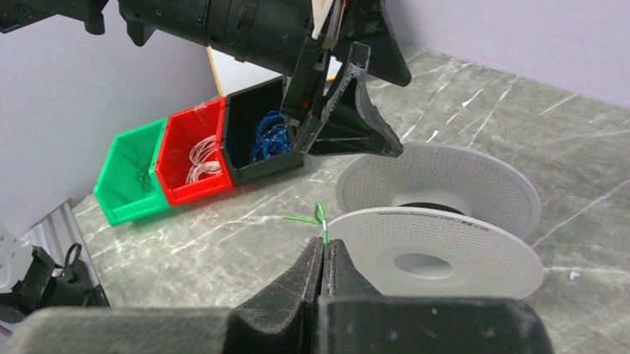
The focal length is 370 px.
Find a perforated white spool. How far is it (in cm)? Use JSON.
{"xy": [446, 168], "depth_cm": 31.0}
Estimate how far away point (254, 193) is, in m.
0.612
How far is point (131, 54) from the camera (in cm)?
70.6
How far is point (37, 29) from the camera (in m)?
0.602
